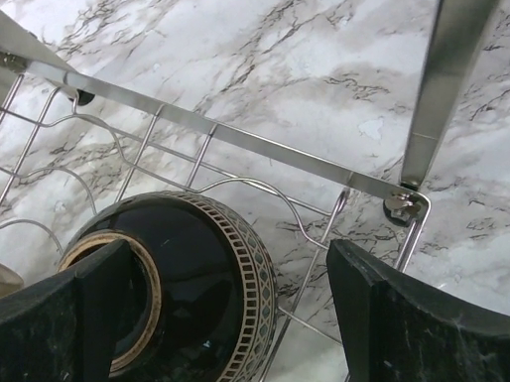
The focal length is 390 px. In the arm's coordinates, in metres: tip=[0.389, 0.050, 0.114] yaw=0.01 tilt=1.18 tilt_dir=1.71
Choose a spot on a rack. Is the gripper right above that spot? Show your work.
Rack: pixel (15, 65)
Spot straight below the gripper: (240, 251)
Offset right in the picture ≈ -0.165 m
Offset up in the picture ≈ 0.135 m
Picture right, in the arm's axes = (cos(yaw), sin(yaw)) = (cos(0.01), sin(0.01)) = (1.000, 0.010)
Picture up, in the arm's axes = (-sin(yaw), cos(yaw)) = (-0.010, 1.000)
Move = offset right * picture right + offset up * picture up = -0.165 * (1.000, 0.010) + 0.135 * (-0.010, 1.000) = (-0.166, 0.133) m
New position = tip + move = (0.389, 0.050) + (-0.166, 0.133) = (0.223, 0.183) m
Distance to move = sqrt((-0.166)^2 + 0.133^2) = 0.213 m
Lined up (within 0.02 m)? 0.213 >= 0.02, so no
